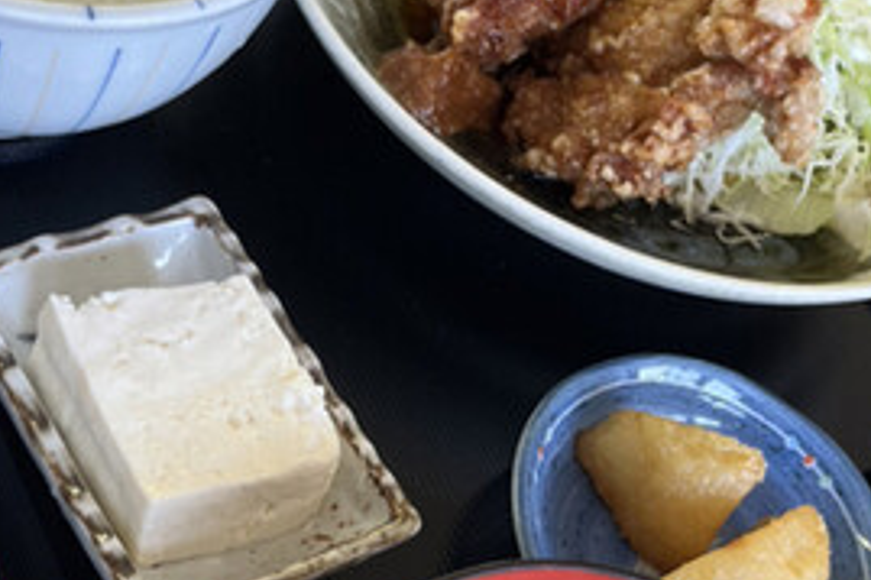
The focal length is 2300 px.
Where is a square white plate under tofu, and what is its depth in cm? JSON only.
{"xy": [166, 260], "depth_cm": 44.3}
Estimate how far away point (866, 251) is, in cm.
52.4
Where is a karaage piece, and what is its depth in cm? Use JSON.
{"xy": [688, 21], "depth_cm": 50.8}
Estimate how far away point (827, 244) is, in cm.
52.6
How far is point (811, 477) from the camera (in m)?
0.47
